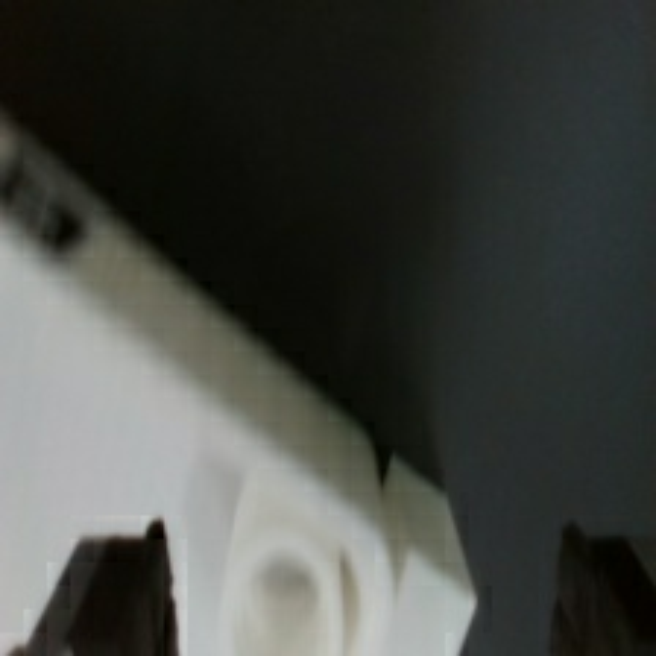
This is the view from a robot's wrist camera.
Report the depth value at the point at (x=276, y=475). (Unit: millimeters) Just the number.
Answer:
128
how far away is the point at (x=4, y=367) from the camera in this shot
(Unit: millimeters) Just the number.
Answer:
141
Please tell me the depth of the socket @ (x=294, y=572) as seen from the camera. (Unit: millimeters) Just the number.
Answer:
137
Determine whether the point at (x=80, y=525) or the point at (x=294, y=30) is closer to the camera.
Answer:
point at (x=294, y=30)
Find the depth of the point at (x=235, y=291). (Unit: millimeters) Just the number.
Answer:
141
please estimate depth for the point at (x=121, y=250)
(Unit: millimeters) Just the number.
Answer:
134
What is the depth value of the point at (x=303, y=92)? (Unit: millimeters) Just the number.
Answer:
132
